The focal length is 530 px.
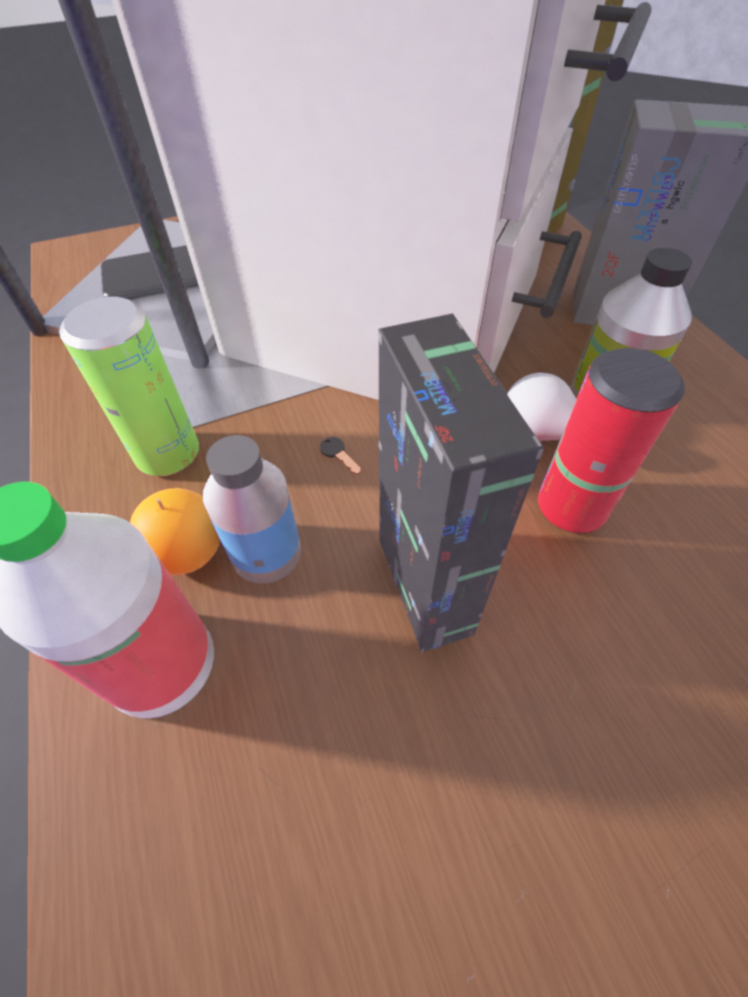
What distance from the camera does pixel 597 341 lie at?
0.424m

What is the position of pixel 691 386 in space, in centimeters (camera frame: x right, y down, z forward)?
(29.3, -10.4, 49.2)

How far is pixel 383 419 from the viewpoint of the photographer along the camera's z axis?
282 mm

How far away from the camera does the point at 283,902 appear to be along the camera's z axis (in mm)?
271

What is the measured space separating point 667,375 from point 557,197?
16.19 inches

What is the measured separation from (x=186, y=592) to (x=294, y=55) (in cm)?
33.5

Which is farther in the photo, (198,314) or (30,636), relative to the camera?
(198,314)

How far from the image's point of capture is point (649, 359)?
0.311m

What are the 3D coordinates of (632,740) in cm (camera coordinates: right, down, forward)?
(15.3, 14.3, 31.4)

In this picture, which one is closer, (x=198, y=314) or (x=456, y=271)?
(x=456, y=271)

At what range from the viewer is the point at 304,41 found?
0.955 ft

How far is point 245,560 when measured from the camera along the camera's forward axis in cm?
35.1

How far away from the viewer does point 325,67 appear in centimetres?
29.7

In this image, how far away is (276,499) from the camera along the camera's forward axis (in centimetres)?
32.2

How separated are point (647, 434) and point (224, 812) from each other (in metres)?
0.321

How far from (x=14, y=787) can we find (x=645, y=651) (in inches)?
38.25

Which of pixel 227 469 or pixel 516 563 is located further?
pixel 516 563
